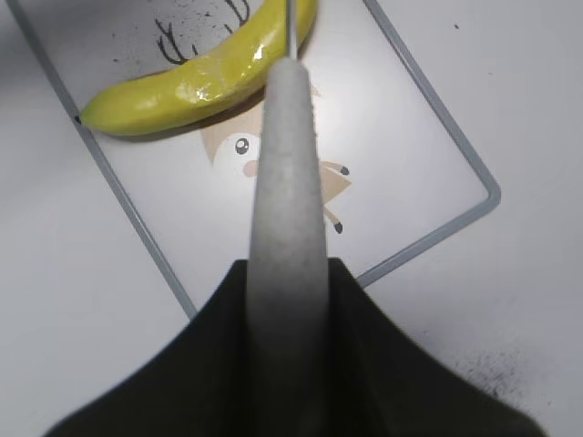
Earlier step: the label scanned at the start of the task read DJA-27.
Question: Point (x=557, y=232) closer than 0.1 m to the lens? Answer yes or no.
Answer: No

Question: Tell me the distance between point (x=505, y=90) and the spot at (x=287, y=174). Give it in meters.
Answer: 0.248 m

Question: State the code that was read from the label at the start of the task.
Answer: DJA-27

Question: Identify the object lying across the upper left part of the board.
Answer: It is a yellow banana, possibly a toy one.

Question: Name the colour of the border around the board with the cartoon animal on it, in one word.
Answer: Grey

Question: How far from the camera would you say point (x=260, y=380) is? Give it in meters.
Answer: 0.093 m

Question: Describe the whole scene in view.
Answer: A white board with a grey border and a cartoon animal face printed on it lies on a pale surface. A yellow, banana-shaped object rests across the upper part of the board. A grey finger-like part, probably of the gripper, extends up the middle of the view from a dark base at the bottom.

